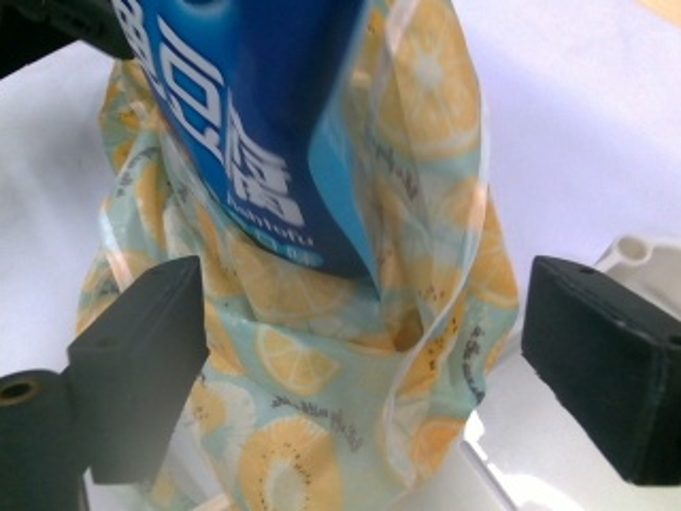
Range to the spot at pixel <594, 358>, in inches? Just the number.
3
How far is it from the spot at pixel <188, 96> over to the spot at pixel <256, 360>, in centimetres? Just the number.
9
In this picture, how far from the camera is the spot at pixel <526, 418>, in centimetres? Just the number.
22
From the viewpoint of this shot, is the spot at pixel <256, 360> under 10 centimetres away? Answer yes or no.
No.
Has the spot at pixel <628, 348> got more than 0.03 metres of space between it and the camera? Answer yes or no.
Yes.
